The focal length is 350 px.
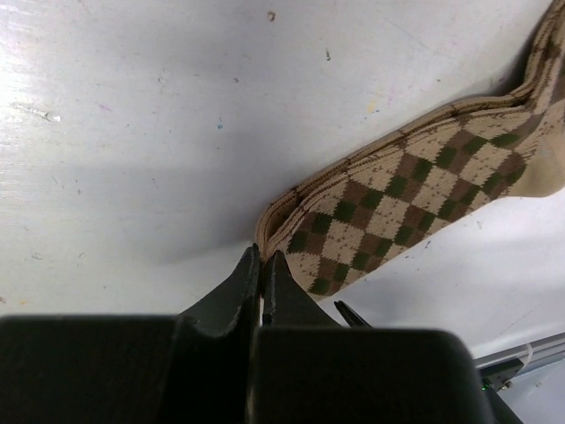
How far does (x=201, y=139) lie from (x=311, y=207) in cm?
5.8

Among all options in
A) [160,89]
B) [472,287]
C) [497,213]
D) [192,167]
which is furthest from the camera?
[472,287]

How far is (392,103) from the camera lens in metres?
0.152

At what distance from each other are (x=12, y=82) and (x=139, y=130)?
0.035 metres

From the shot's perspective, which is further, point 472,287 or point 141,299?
point 472,287

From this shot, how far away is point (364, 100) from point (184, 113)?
7.3cm

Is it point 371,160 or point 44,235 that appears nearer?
point 44,235

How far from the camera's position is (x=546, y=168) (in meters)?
0.201

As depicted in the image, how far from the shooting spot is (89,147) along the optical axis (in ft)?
0.375

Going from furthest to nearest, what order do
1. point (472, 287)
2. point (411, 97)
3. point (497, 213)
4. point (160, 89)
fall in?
point (472, 287), point (497, 213), point (411, 97), point (160, 89)

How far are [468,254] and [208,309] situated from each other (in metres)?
0.232

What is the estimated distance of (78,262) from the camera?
137 mm

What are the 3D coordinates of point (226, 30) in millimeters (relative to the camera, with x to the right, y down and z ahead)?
(-18, -57, 110)

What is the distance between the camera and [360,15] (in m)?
0.124

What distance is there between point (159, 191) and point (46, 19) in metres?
0.062

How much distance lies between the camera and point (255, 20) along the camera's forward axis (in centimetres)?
11.2

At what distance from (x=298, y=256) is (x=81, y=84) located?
115 millimetres

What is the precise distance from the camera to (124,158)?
0.397ft

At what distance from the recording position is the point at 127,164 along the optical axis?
0.402ft

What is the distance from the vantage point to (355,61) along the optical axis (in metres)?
0.134

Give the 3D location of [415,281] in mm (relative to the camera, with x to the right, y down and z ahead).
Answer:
(95, 49, 247)

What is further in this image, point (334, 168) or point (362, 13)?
point (334, 168)

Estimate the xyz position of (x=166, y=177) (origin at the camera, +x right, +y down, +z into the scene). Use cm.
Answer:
(-4.3, -1.3, 13.1)
